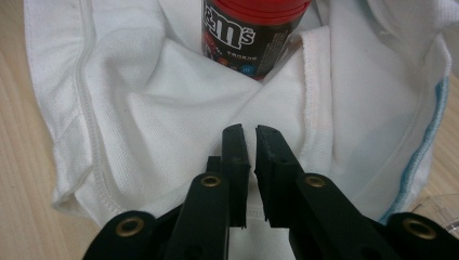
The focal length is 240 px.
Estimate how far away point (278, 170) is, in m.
0.073
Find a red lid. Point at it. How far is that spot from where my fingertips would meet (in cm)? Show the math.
Where the fingertips would meet: at (247, 143), depth ~ 11.2 cm
Red lid: at (259, 12), depth ~ 11.8 cm
Ahead = object depth - fingertip depth = 11.8 - 11.2 = 0.6 cm
Right of the fingertips ~ 0.6 cm
Down from the fingertips ~ -6.5 cm
Straight-line distance = sqrt(ahead**2 + right**2 + down**2) = sqrt(0.6**2 + 0.6**2 + (-6.5)**2) = 6.6 cm
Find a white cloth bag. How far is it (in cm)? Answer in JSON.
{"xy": [141, 101], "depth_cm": 10.7}
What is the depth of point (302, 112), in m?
0.125
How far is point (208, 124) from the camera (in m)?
0.101
